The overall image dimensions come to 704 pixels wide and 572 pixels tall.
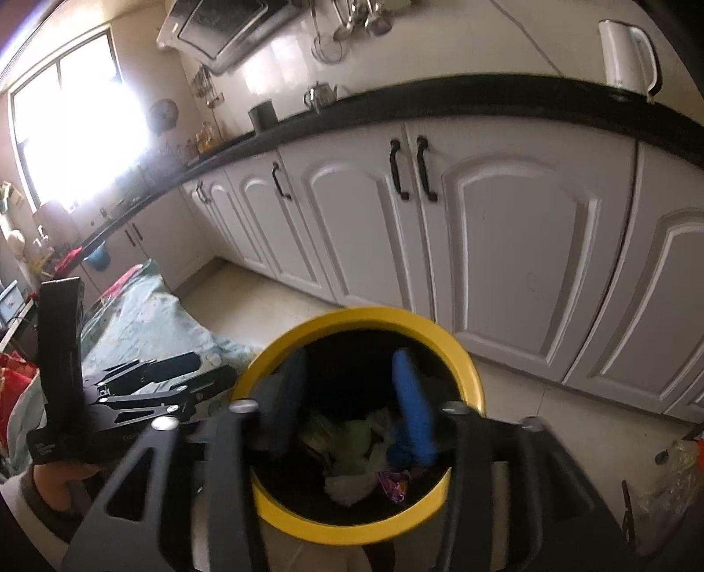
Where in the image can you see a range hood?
[219,31]

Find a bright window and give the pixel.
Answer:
(66, 123)

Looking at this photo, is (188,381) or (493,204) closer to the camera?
(188,381)

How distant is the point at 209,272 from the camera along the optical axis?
1.725 meters

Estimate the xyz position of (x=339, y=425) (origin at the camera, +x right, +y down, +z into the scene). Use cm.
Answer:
(-1.7, 21.9, 39.7)

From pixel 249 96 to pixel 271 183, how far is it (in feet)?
3.575

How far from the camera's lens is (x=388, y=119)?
0.405 meters

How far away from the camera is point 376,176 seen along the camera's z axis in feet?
1.707

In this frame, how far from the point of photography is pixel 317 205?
2.324ft

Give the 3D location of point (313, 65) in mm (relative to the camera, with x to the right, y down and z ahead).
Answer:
(-168, -1037, 928)

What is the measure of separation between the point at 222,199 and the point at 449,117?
105.8 centimetres

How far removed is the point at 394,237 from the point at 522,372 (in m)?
0.547

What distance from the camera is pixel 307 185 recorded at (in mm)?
677

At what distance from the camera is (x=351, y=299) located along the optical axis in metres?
0.914

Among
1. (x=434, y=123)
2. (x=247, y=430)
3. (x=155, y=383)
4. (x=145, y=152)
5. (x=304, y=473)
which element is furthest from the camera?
(x=145, y=152)

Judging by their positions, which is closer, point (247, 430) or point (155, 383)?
point (247, 430)

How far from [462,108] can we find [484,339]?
53.4cm

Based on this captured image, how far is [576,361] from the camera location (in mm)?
439

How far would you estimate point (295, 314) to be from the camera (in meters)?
1.188
